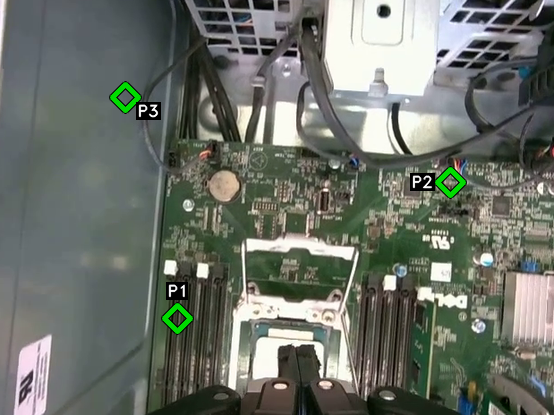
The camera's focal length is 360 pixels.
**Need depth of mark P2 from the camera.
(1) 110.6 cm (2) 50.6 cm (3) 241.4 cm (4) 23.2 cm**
4

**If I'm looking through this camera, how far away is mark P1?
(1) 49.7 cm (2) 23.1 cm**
2

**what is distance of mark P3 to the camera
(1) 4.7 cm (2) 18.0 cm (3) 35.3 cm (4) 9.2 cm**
2

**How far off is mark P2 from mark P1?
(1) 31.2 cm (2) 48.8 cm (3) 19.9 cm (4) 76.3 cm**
3

